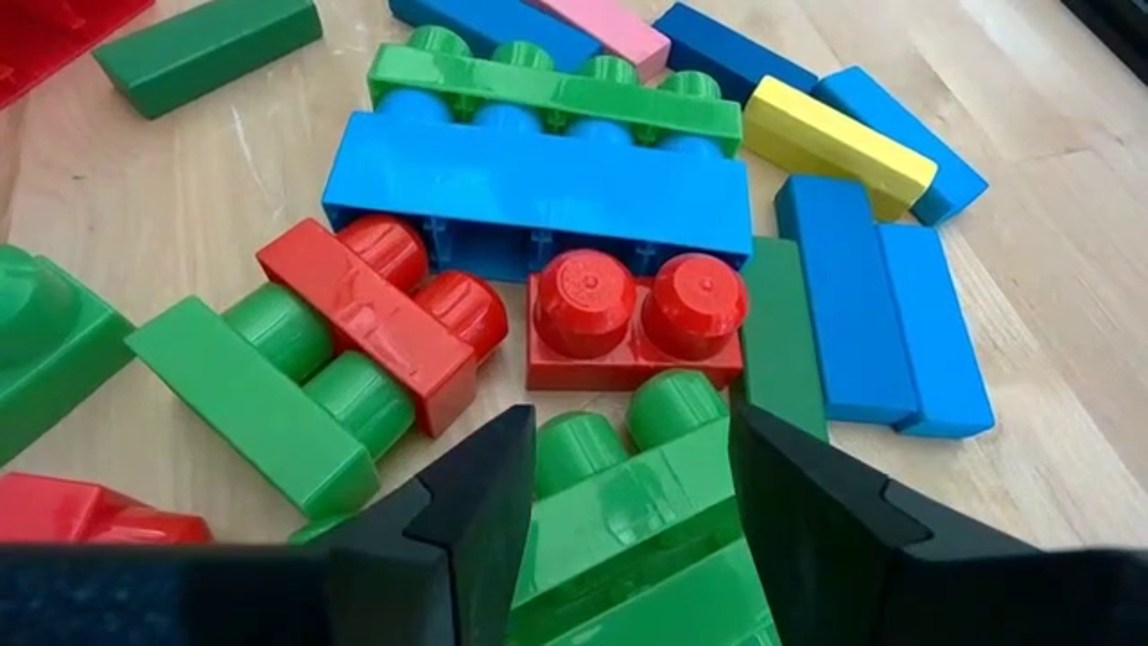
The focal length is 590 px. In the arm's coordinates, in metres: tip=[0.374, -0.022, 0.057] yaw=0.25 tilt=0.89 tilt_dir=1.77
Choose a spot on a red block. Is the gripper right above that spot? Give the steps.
Red block: pixel (72, 512)
Spot straight below the gripper: (615, 478)
Error right in the image ≈ -0.116 m
Error up in the image ≈ -0.012 m
Image right, in the arm's axes = (cos(yaw), sin(yaw)) = (cos(0.25), sin(0.25)) = (0.969, 0.247)
Image up, in the arm's axes = (-sin(yaw), cos(yaw)) = (-0.247, 0.969)
Move = error right · image right + error up · image up = -0.116 · (0.969, 0.247) + (-0.012) · (-0.247, 0.969) = (-0.109, -0.040) m
Target = tip + move = (0.374, -0.022) + (-0.109, -0.040) = (0.265, -0.062) m
Distance to move = √((-0.109)² + (-0.040)²) = 0.116 m
Lined up (within 0.02 m)? 0.116 ≥ 0.02, so no
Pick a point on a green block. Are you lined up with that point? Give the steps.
Green block: pixel (619, 485)
Spot straight below the gripper: (615, 478)
Error right in the image ≈ 0.002 m
Error up in the image ≈ -0.001 m
Image right, in the arm's axes = (cos(yaw), sin(yaw)) = (cos(0.25), sin(0.25)) = (0.969, 0.247)
Image up, in the arm's axes = (-sin(yaw), cos(yaw)) = (-0.247, 0.969)
Move = error right · image right + error up · image up = 0.002 · (0.969, 0.247) + (-0.001) · (-0.247, 0.969) = (0.002, 0.000) m
Target = tip + move = (0.374, -0.022) + (0.002, 0.000) = (0.376, -0.022) m
Distance to move = √(0.002² + 0.000²) = 0.002 m
Lined up (within 0.02 m)? 0.002 < 0.02, so yes
